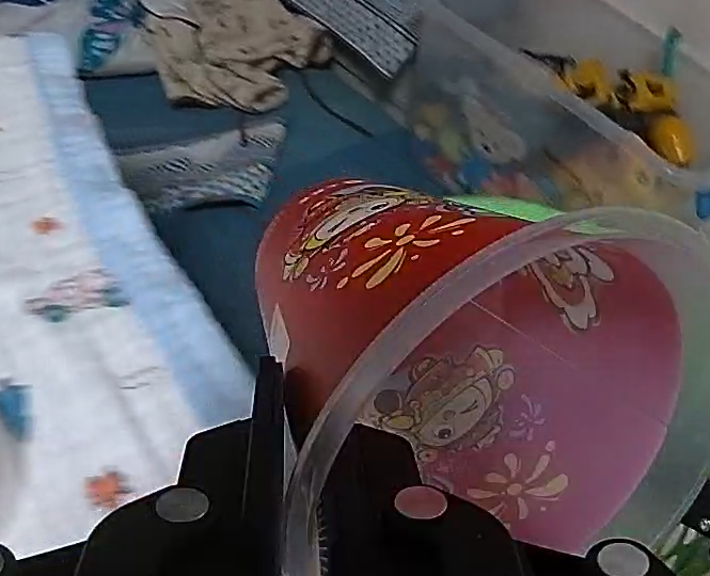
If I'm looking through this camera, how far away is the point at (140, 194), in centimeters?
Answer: 78.2
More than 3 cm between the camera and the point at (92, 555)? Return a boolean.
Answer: true
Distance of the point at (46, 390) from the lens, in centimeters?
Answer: 25.8
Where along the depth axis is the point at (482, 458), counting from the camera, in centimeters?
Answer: 16.2
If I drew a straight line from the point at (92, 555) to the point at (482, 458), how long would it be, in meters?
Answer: 0.114
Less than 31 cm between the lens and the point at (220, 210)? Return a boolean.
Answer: false
